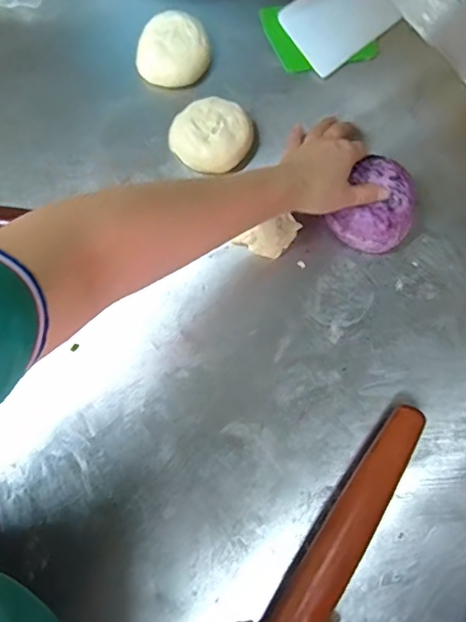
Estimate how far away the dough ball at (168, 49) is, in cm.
58.8
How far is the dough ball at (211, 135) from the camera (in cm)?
56.7
